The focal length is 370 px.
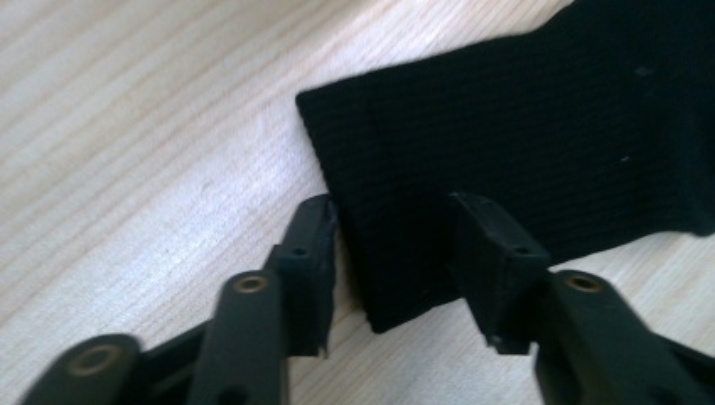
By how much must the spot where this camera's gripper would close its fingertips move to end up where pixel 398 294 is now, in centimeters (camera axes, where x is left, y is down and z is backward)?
(-0.1, 1.7, 1.7)

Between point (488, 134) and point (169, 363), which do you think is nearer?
point (169, 363)

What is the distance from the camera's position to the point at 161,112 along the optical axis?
11.5 centimetres

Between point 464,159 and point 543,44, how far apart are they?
4.8 centimetres

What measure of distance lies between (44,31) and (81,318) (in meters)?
0.089

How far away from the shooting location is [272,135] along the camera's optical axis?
11.8cm

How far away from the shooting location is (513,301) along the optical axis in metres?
0.071

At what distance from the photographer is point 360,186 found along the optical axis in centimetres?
9.7

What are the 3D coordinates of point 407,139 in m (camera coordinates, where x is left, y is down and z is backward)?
(-0.014, -0.017, -0.101)

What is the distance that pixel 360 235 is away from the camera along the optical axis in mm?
96

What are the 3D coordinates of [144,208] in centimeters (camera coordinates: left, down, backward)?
(6.6, 0.2, -11.2)

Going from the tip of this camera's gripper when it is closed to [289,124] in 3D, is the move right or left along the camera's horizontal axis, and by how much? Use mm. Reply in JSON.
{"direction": "left", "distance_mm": 32}

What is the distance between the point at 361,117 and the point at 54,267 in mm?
101

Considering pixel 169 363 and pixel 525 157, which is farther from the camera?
pixel 525 157

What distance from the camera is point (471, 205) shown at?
0.090 metres

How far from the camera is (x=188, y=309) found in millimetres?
111

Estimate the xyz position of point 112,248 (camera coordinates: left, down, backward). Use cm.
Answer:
(7.4, 1.4, -11.0)

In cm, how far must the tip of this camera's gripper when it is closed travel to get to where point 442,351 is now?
4.5

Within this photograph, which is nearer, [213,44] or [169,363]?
[169,363]

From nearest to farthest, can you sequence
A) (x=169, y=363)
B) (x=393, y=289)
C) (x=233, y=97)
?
(x=169, y=363) < (x=393, y=289) < (x=233, y=97)

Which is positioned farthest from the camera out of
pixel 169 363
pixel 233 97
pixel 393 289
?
pixel 233 97

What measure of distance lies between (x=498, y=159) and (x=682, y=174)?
2.37 inches

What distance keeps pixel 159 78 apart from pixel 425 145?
0.283 ft

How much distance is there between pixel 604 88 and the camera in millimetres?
114

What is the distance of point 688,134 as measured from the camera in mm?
116

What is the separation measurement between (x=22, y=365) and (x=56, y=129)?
70mm

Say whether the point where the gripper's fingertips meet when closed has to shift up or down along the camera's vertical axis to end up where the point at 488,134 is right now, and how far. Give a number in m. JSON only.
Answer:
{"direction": "up", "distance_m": 0.027}
